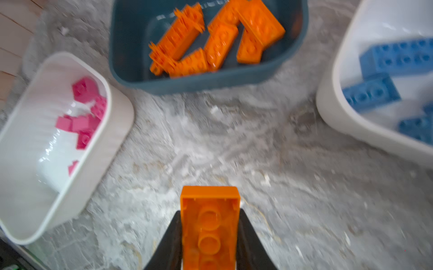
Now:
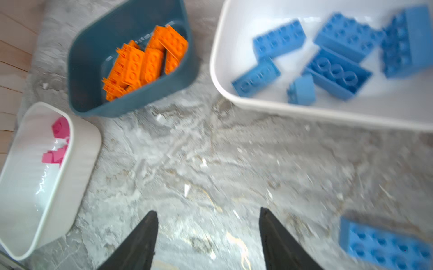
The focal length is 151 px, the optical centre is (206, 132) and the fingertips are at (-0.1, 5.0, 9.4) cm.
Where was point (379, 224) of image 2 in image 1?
out of view
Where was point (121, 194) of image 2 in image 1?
[151, 188]
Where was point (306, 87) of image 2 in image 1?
out of view
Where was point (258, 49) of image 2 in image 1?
[379, 60]
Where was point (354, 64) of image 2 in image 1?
out of view
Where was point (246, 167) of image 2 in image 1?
[321, 200]
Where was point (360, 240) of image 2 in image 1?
out of view
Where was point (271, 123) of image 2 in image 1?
[366, 156]
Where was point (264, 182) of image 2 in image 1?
[343, 224]
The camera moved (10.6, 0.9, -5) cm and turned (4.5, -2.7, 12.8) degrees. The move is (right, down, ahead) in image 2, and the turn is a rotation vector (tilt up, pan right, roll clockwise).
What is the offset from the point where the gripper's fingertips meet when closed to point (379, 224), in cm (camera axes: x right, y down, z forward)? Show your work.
Match in image 1: out of view, so can't triangulate
Estimated depth ~ 17.1 cm
Right of the camera ~ 19.6 cm
Down from the camera ~ 9.8 cm
Offset = (right, down, depth) - fingertips = (19.6, 9.8, 17.1) - (-0.1, 5.0, 9.4) = (19.7, 4.8, 7.7) cm
Between the fingers? no
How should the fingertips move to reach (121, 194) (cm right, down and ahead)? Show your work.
Match in image 1: (151, 188)
Lens distortion: small
With the camera's turn undone = (151, 188) rotated by (-4.5, 2.7, -12.8) degrees = (172, 211)
Parallax in x = 172 - 121 = 51 px
Pixels from centre = 172 - 206 = -34 px
Depth = (focal length * move right - pixels from centre * move ahead) / parallax = (151 * 10.6 - (-34) * (-5)) / 51 = (1600.6 - 170) / 51 = 1430.6 / 51 = 28.1 cm
Right of the camera ~ -15.7 cm
Down from the camera ~ 10.8 cm
Offset = (right, down, depth) - fingertips = (-15.7, 10.8, 28.1) - (-0.1, 5.0, 9.4) = (-15.6, 5.8, 18.7) cm
Between the fingers? no
